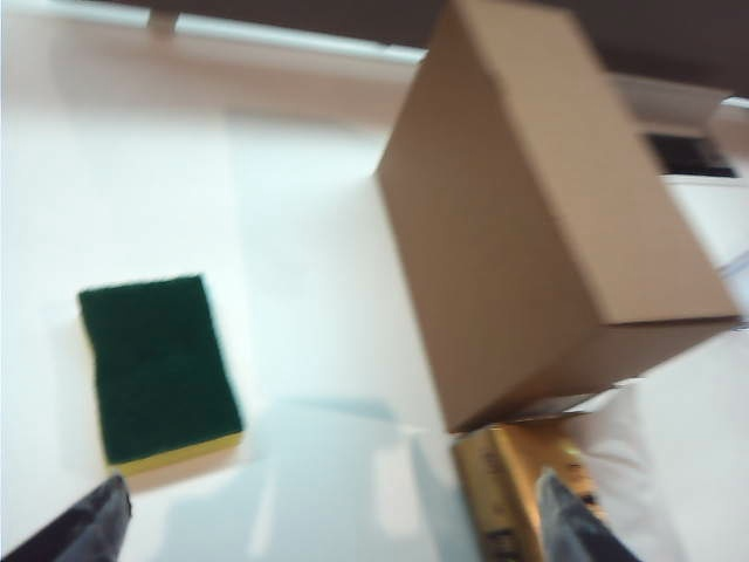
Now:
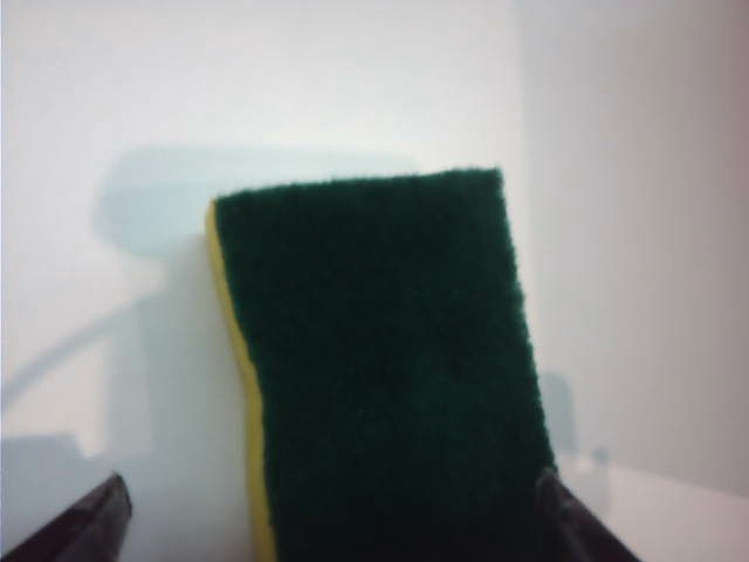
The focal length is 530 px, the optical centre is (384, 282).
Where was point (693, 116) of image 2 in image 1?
[349, 245]
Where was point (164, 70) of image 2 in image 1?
[72, 255]
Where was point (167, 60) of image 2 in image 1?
[74, 252]
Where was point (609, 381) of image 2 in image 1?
[297, 366]
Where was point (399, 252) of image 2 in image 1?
[158, 303]
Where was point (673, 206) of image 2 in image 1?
[337, 286]
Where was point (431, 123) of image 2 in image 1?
[197, 262]
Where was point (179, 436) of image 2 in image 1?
[71, 391]
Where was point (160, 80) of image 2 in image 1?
[70, 259]
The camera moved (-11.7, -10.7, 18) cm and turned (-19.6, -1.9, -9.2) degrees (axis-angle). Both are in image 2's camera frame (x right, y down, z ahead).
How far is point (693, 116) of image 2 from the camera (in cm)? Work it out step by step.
Match in image 1: (349, 245)
Lens distortion: small
Without the rotation = (349, 245) rotated by (19.6, 1.9, 9.2) degrees = (387, 47)
Shift in x = 387 − 693 = -306 px
Pixels from centre = 387 − 384 = 3 px
Depth = (focal length × move right − pixels from centre × move ahead) / shift = (530 × (-11.7) − 3 × 18) / (-306) = (-6201 − 54) / (-306) = -6255 / (-306) = 20.4 cm
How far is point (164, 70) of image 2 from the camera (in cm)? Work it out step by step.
Match in image 1: (72, 255)
Lens distortion: small
Without the rotation = (72, 255) rotated by (19.6, 1.9, 9.2) degrees = (91, 11)
Shift in x = 91 − 164 = -73 px
Pixels from centre = 91 − 384 = -293 px
Depth = (focal length × move right − pixels from centre × move ahead) / shift = (530 × (-11.7) − (-293) × 18) / (-73) = (-6201 − (-5274)) / (-73) = -927 / (-73) = 12.7 cm
